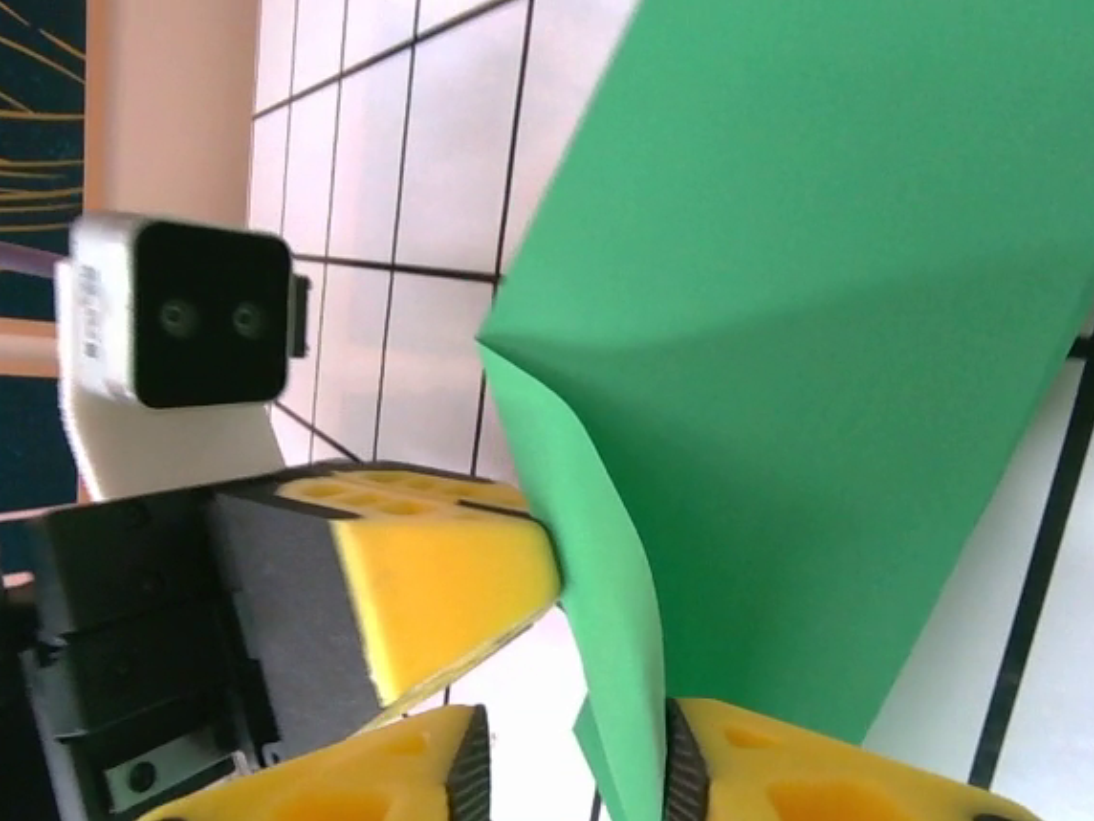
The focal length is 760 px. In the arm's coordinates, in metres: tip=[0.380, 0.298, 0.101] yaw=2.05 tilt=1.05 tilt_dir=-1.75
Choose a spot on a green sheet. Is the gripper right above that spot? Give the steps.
Green sheet: at (825, 238)
Where the gripper would land: (949, 661)
Offset right in the picture ~ 0.002 m
Offset up in the picture ~ 0.076 m
Picture right, in the arm's axes = (cos(yaw), sin(yaw)) = (cos(2.05), sin(2.05)) = (-0.461, 0.887)
Picture up, in the arm's axes = (-sin(yaw), cos(yaw)) = (-0.887, -0.461)
Move = offset right * picture right + offset up * picture up = 0.002 * (-0.461, 0.887) + 0.076 * (-0.887, -0.461) = (-0.068, -0.033) m
Goal = tip + move = (0.380, 0.298) + (-0.068, -0.033) = (0.312, 0.265) m
Distance to move = sqrt((-0.068)**2 + (-0.033)**2) = 0.076 m
Lined up (within 0.02 m)? 0.076 >= 0.02, so no
